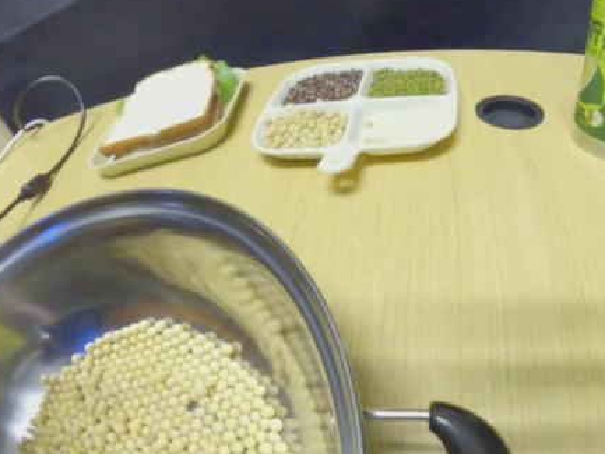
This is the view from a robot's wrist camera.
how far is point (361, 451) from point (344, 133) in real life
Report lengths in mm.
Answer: 273 millimeters.
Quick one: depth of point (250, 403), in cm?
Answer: 19.8 centimeters.
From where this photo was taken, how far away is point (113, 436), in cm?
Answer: 20.5 centimeters.
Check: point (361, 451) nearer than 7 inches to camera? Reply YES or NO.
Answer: YES.
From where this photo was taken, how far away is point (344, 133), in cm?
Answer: 33.7 centimeters.
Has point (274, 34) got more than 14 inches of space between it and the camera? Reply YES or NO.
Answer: YES.
